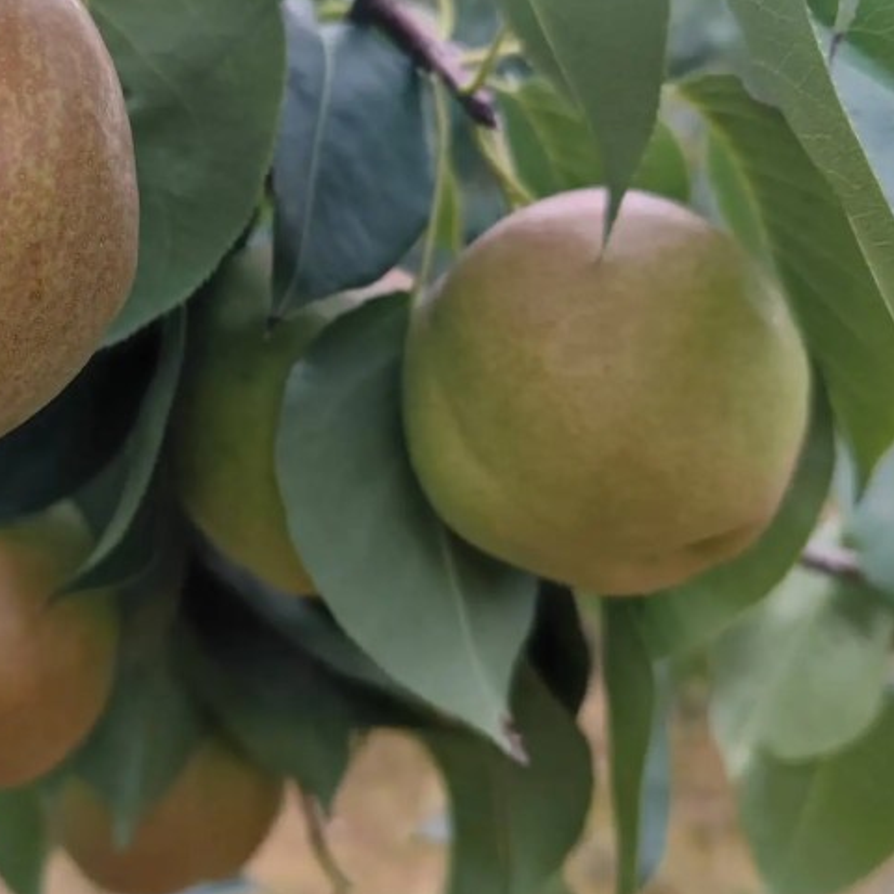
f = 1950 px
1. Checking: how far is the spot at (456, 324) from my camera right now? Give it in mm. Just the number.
409
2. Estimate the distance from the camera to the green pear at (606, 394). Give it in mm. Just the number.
391
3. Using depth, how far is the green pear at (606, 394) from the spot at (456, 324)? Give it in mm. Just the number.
36
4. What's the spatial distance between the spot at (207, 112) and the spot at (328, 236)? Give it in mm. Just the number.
50
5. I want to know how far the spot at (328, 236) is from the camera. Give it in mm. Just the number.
404
